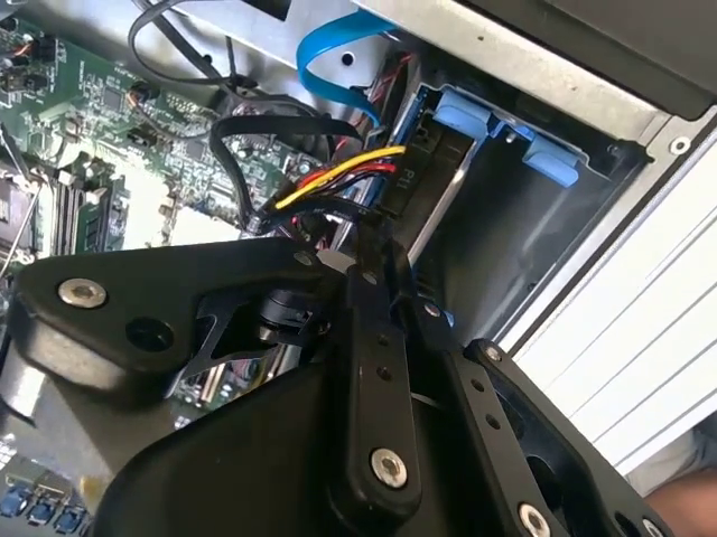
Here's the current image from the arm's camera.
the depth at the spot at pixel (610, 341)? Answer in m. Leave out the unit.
0.364
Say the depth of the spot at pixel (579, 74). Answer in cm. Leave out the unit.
11.4
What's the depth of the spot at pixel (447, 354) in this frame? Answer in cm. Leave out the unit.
9.8
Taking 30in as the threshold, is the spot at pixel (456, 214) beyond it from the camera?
No
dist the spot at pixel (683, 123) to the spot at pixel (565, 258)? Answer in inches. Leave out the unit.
2.0
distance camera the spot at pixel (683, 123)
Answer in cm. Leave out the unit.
11.8
